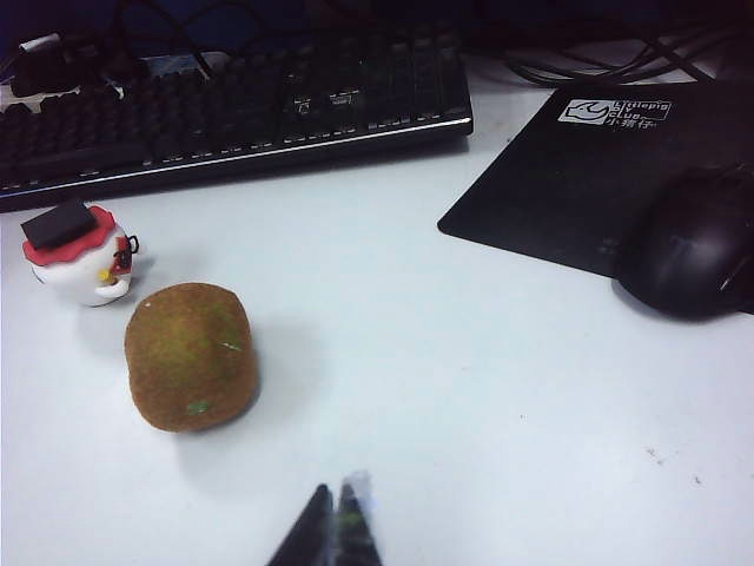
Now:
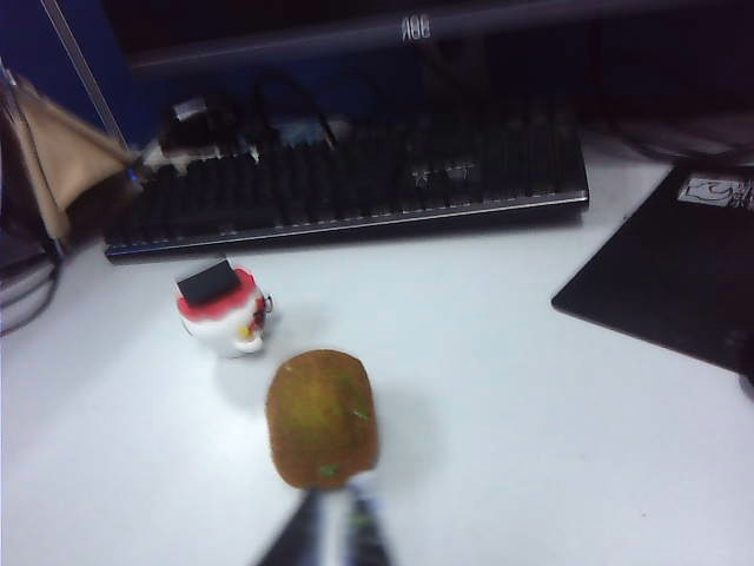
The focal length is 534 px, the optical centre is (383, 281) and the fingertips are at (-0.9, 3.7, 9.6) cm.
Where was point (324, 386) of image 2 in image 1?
[188, 319]
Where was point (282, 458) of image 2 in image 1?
[143, 399]
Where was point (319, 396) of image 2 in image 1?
[183, 330]
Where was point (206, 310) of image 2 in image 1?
[57, 253]
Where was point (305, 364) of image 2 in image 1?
[167, 299]
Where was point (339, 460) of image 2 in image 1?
[210, 395]
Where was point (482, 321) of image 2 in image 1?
[368, 249]
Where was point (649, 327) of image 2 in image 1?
[530, 242]
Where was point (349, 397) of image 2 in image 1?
[218, 329]
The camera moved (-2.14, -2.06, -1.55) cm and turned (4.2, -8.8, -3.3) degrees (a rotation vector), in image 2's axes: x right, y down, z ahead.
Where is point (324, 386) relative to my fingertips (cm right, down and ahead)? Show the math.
Same point in image 1: (188, 319)
Lens distortion: small
With the camera's turn undone = (188, 319) rotated by (-4.2, 8.8, 3.3) degrees = (273, 348)
Disparity in x = 273 - 324 = -51 px
Pixels from centre = 273 - 383 = -110 px
Depth = (focal length · move right - pixels from centre · move ahead) / disparity = (534 · (-2.14) - (-110) · (-1.55)) / (-51) = (-1142.76 - 170.5) / (-51) = -1313.26 / (-51) = 25.8 cm
Right of the camera = (x - centre x) · depth / focal length = (324 - 383) · 25.8 / 534 = -2.9 cm
Down from the camera = (y - centre y) · depth / focal length = (386 - 281) · 25.8 / 534 = 5.1 cm
From the fingertips = (right, down, depth) - fingertips = (-2.9, 5.1, 25.8) - (-0.9, 3.7, 9.6) = (-2.0, 1.4, 16.2) cm
Between the fingers? no
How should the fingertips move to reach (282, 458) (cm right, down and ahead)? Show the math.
Same point in image 1: (143, 399)
Lens distortion: small
With the camera's turn undone = (143, 399) rotated by (-4.2, 8.8, 3.3) degrees = (226, 422)
Disparity in x = 226 - 282 = -56 px
Pixels from centre = 226 - 383 = -157 px
Depth = (focal length · move right - pixels from centre · move ahead) / disparity = (534 · (-2.14) - (-157) · (-1.55)) / (-56) = (-1142.76 - 243.35) / (-56) = -1386.11 / (-56) = 24.8 cm
Right of the camera = (x - centre x) · depth / focal length = (282 - 383) · 24.8 / 534 = -4.7 cm
Down from the camera = (y - centre y) · depth / focal length = (458 - 281) · 24.8 / 534 = 8.2 cm
From the fingertips = (right, down, depth) - fingertips = (-4.7, 8.2, 24.8) - (-0.9, 3.7, 9.6) = (-3.8, 4.5, 15.2) cm
Between the fingers? no
